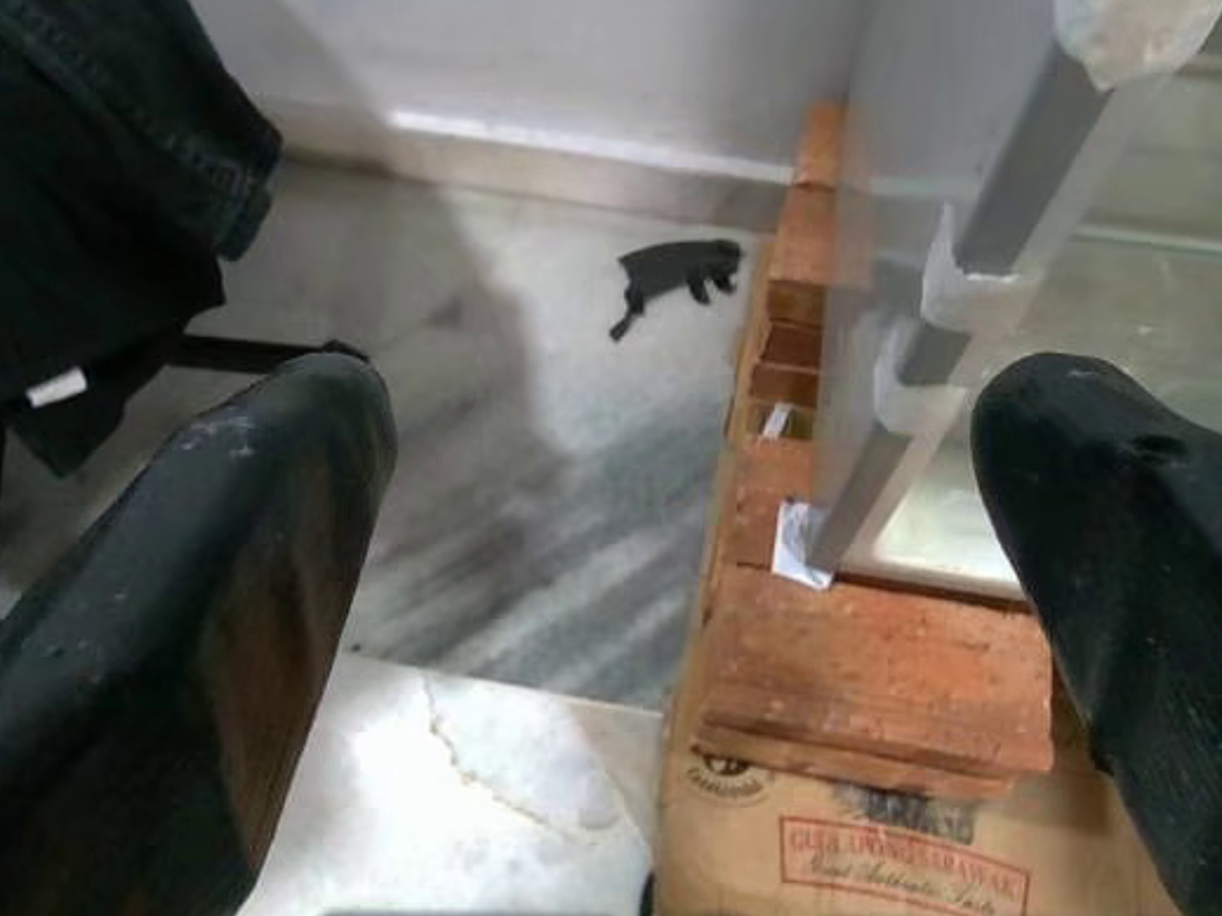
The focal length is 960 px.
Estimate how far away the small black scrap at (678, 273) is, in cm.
98.3
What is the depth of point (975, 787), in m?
0.637
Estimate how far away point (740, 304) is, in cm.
93.6
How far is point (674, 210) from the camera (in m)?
0.963
